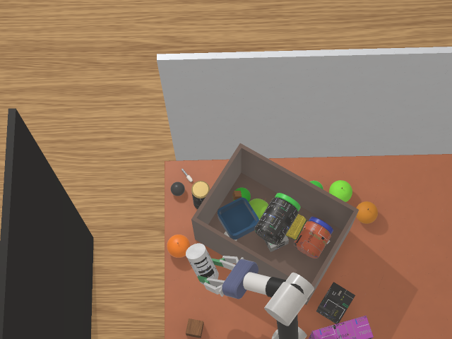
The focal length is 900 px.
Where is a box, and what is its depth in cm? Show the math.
Position in the image: (335, 303)
Endpoints: (326, 317), (344, 288)
Size in pixels = sqrt((344 - 326)^2 + (317 - 288)^2) = 34 px
Actual size ≈ 9.8 cm
Depth = focal length * actual size / size in pixels = 900 * 9.8 / 34 = 259.4 cm
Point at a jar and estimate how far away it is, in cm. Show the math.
Position in the image: (313, 237)
Endpoints: (304, 253), (323, 221)
Size in pixels = sqrt((323 - 304)^2 + (253 - 221)^2) = 37 px
Actual size ≈ 10.6 cm
Depth = focal length * actual size / size in pixels = 900 * 10.6 / 37 = 257.8 cm
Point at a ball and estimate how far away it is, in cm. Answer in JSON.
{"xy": [177, 188], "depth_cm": 267.4}
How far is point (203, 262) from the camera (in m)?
2.384
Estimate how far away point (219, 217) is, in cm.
259.0
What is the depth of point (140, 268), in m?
3.598
